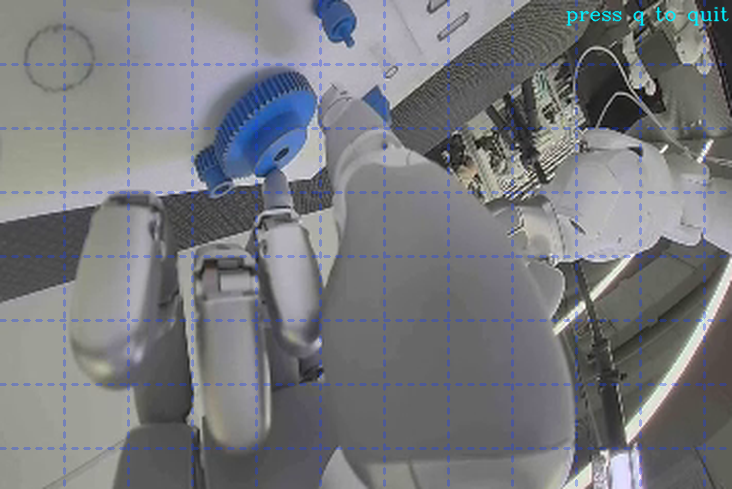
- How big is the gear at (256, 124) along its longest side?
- 6.1 cm
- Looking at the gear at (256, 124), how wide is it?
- 4.2 cm
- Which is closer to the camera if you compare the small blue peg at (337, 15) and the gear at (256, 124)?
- The small blue peg
